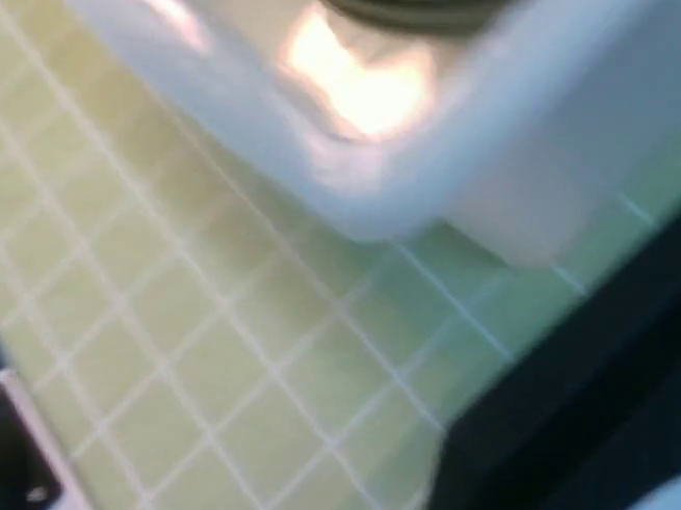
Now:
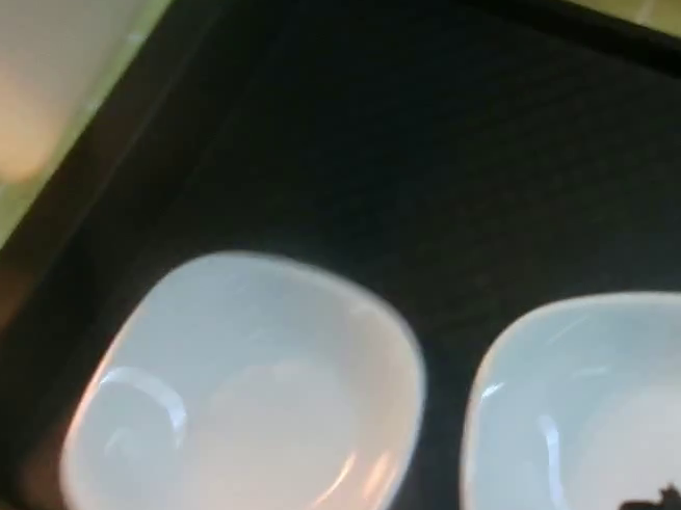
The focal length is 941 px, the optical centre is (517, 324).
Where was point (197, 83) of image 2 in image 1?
out of view
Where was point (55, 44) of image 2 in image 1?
[604, 158]
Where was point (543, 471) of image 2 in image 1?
out of view
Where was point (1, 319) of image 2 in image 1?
[478, 464]
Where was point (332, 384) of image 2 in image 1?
out of view
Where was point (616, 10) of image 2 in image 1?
out of view
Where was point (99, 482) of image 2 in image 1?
out of view
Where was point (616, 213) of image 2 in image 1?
out of view
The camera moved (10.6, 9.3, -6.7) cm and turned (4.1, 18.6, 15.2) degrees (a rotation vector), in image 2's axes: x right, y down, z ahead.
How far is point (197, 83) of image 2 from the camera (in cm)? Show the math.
Same point in image 1: out of view, so can't triangulate
Estimated depth: about 41.7 cm
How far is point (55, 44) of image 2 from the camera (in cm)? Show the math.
Same point in image 1: (604, 158)
Lens distortion: small
Without the rotation = (604, 158) rotated by (-4.1, -18.6, -15.2) degrees = (259, 246)
Disparity in x = 259 - 55 = 204 px
Pixels from centre = 259 - 517 = -258 px
Depth = (focal length * move right - pixels from centre * move ahead) / disparity = (941 * 10.6 - (-258) * (-6.7)) / 204 = (9974.6 - 1728.6) / 204 = 8246 / 204 = 40.4 cm
